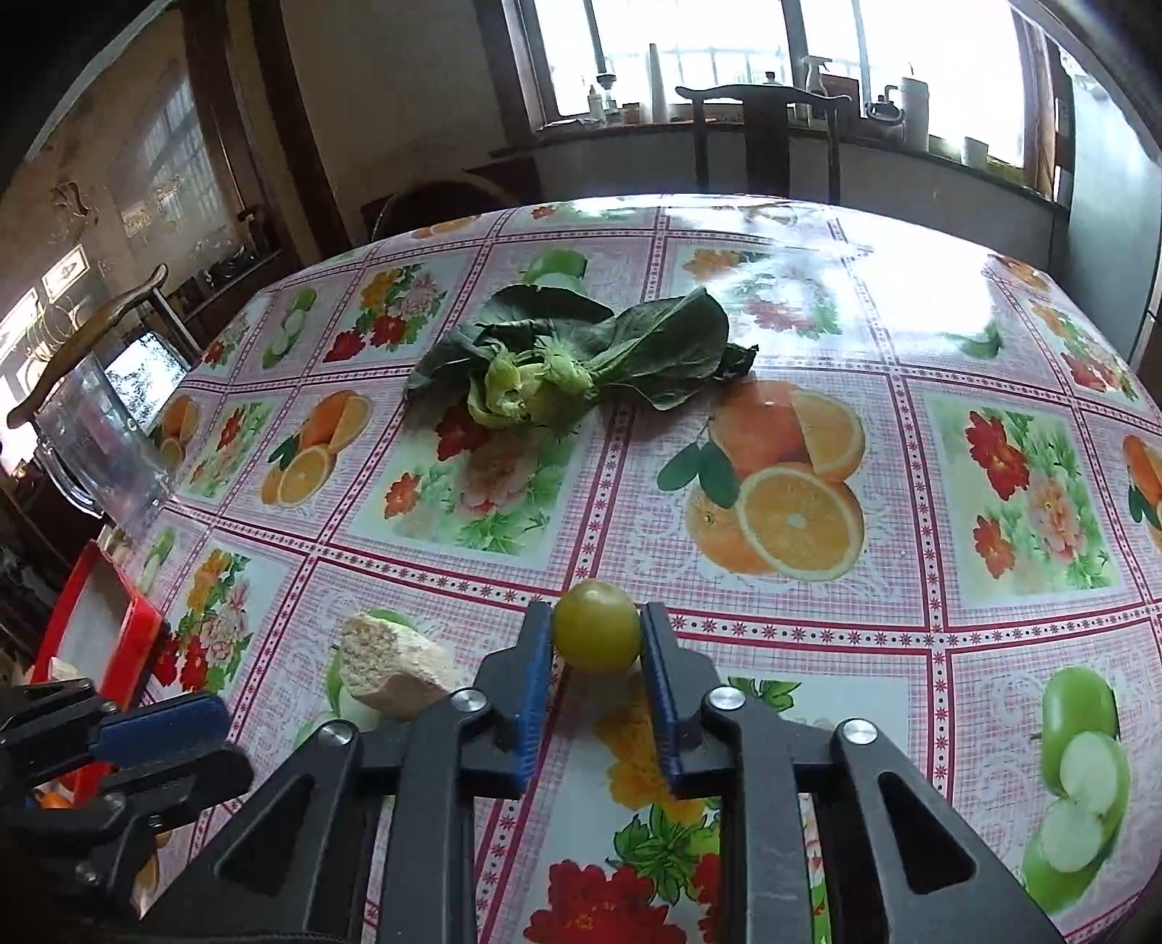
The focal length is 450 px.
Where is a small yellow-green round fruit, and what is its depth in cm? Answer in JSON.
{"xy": [598, 634], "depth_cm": 11.2}
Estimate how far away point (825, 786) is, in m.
0.062
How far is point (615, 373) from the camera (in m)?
0.193
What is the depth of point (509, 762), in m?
0.068
